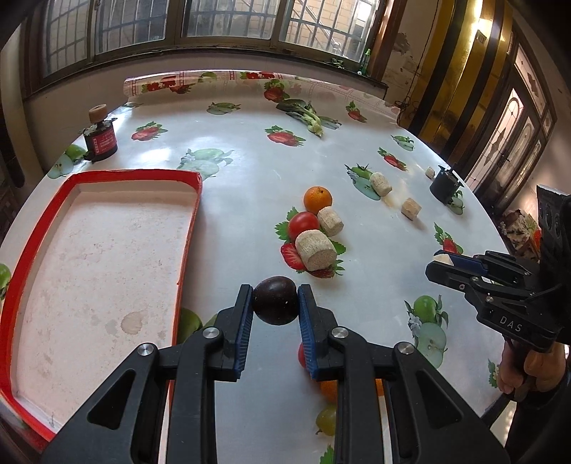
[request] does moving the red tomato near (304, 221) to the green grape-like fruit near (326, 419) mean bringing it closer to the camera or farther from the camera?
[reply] closer
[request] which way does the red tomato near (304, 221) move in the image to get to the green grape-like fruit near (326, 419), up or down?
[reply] down
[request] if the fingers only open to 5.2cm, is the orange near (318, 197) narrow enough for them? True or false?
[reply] true
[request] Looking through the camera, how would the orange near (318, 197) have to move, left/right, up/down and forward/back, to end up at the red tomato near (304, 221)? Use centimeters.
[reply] left: 2.1cm, down: 3.0cm and back: 3.0cm
